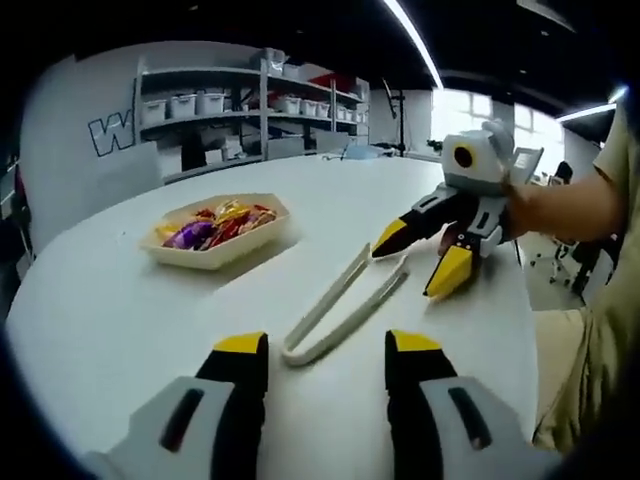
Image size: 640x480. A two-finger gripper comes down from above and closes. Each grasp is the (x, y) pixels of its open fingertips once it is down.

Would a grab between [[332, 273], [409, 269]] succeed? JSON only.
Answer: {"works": false, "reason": "slips"}

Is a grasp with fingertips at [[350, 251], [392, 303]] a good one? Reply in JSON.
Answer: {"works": true}

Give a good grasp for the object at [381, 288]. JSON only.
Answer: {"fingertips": [[325, 278], [389, 304]]}

